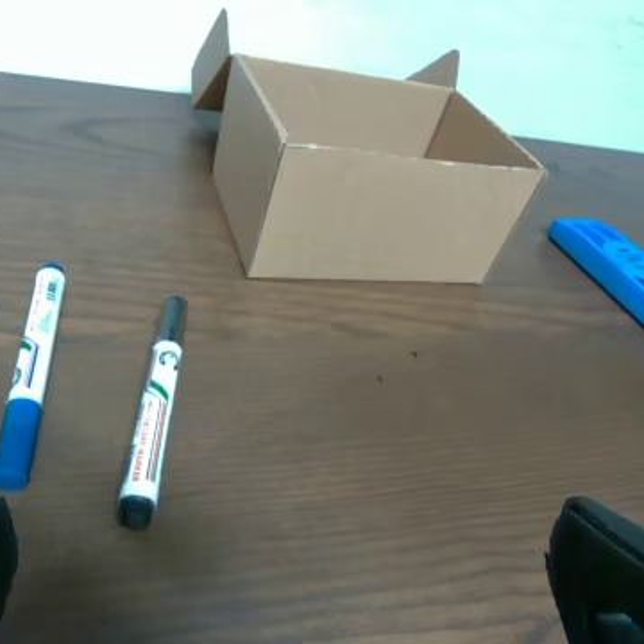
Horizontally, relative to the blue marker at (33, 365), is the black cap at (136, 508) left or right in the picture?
Right.

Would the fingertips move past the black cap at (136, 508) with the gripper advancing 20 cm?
Yep.

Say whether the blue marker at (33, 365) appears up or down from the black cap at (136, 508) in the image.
Up.

